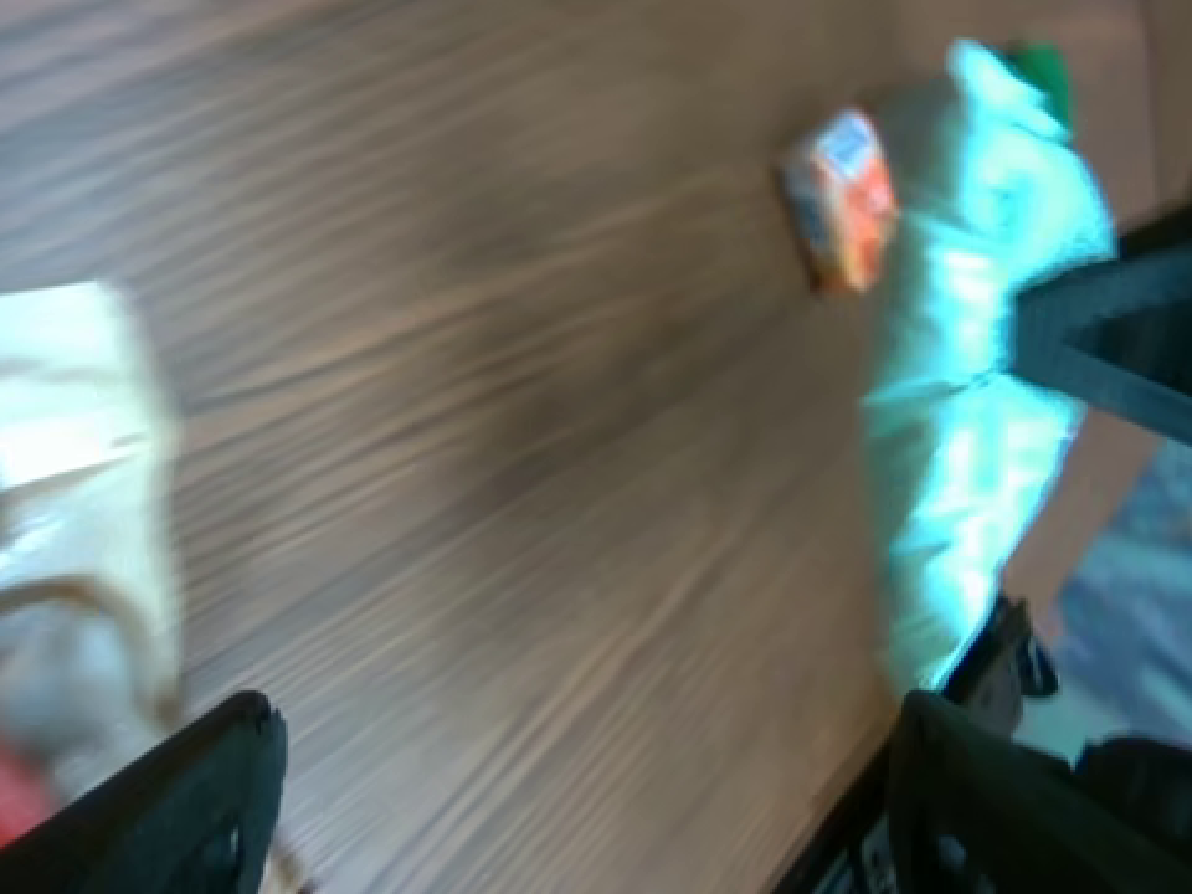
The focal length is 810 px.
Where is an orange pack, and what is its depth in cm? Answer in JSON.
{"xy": [845, 202], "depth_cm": 39.6}
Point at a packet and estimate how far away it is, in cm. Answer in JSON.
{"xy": [979, 373], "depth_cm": 17.1}
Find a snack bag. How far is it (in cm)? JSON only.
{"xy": [1, 497], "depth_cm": 18.8}
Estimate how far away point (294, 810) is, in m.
0.263
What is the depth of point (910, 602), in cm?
17.0
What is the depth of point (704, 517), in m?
0.378
